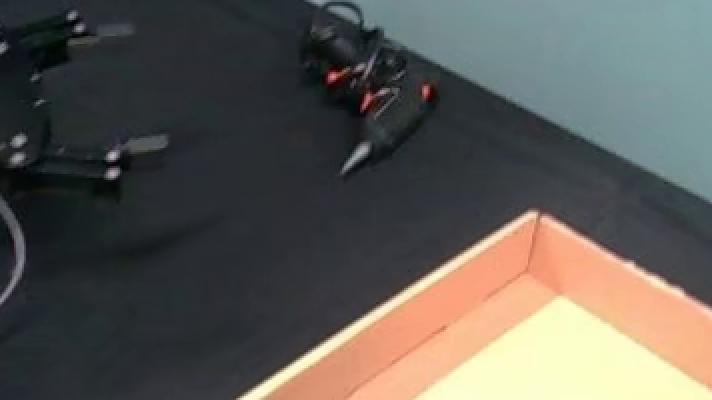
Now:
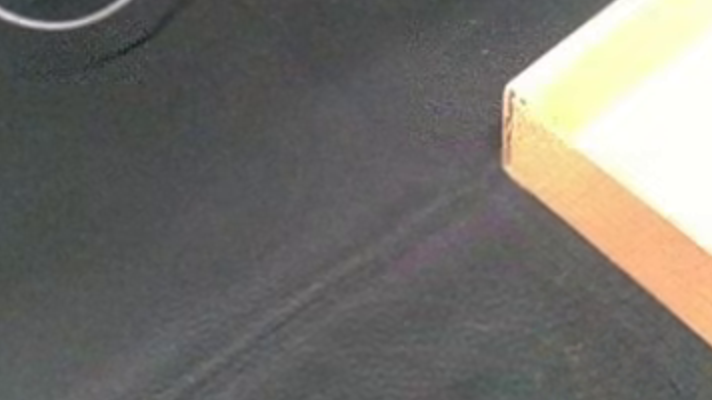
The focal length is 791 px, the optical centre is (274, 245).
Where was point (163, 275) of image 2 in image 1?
out of view
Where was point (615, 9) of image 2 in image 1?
[307, 360]
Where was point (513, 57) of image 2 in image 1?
[254, 383]
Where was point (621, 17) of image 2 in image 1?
[310, 366]
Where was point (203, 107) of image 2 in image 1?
out of view
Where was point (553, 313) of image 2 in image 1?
out of view
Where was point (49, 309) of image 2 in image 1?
out of view
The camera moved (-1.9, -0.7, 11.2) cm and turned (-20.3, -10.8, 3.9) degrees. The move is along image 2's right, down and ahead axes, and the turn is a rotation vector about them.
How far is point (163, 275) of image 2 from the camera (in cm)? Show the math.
In image 1: out of view, so can't triangulate
Estimated depth: about 25.4 cm
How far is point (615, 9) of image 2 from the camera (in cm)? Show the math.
In image 1: (307, 360)
Lens distortion: small
Corrected for the turn = (307, 360) rotated by (20.3, 10.8, -3.9) degrees = (461, 67)
Parallax in x = 461 - 615 = -154 px
Pixels from centre = 461 - 274 = 187 px
Depth = (focal length * move right - pixels from centre * move ahead) / parallax = (791 * (-1.9) - 187 * 11.2) / (-154) = (-1502.9 - 2094.4) / (-154) = -3597.3 / (-154) = 23.4 cm
